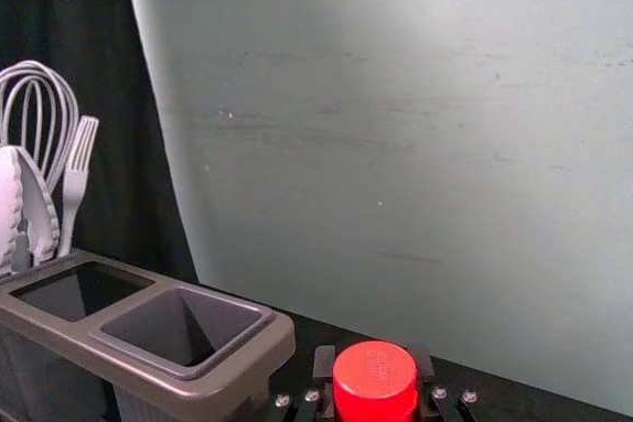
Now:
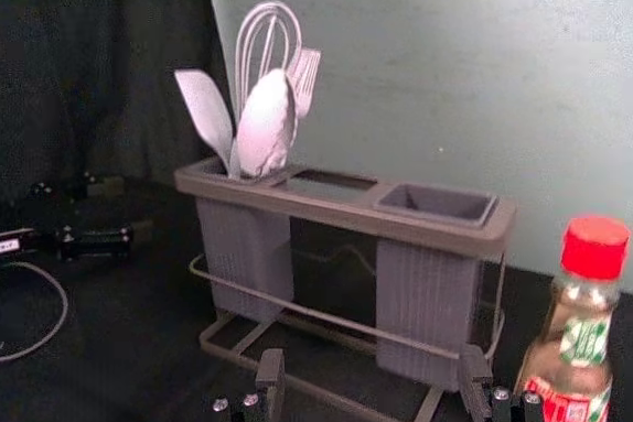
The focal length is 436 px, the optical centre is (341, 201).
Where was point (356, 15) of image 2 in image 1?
[288, 63]
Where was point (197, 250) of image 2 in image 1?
hidden
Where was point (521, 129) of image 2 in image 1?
[460, 182]
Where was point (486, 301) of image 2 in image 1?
hidden
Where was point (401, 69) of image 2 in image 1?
[336, 119]
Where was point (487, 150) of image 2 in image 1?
[428, 204]
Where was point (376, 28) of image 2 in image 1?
[308, 76]
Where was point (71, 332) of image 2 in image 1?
out of view
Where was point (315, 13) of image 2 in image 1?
[250, 62]
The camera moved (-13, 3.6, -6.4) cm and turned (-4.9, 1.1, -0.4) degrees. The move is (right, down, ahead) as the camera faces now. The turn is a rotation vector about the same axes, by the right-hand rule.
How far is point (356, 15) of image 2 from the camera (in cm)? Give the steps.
In image 1: (288, 63)
Lens distortion: small
With the camera's turn undone = (288, 63) rotated by (4.9, -1.1, 0.4) degrees = (279, 20)
Disparity in x = 279 - 356 = -77 px
Pixels from centre = 279 - 341 = -62 px
Depth = (focal length * move right - pixels from centre * move ahead) / disparity = (436 * (-13) - (-62) * (-6.4)) / (-77) = (-5668 - 396.8) / (-77) = -6064.8 / (-77) = 78.8 cm
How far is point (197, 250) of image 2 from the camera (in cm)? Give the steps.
In image 1: hidden, so can't triangulate
Estimated depth: about 53.0 cm
